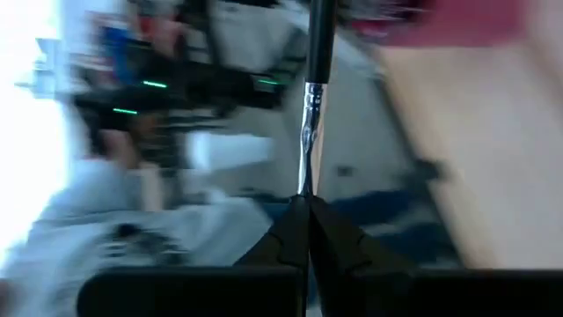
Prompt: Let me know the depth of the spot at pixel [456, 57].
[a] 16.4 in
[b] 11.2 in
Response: [b] 11.2 in

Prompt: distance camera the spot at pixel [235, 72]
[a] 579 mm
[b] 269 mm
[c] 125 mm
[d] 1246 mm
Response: [a] 579 mm

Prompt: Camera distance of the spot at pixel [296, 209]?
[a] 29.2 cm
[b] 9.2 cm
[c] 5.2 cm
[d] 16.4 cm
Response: [b] 9.2 cm

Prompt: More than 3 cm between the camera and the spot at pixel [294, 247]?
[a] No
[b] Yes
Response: [b] Yes

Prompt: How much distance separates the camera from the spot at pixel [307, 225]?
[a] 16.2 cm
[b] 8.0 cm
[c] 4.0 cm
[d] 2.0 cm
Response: [b] 8.0 cm

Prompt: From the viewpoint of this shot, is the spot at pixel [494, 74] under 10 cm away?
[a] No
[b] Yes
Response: [a] No

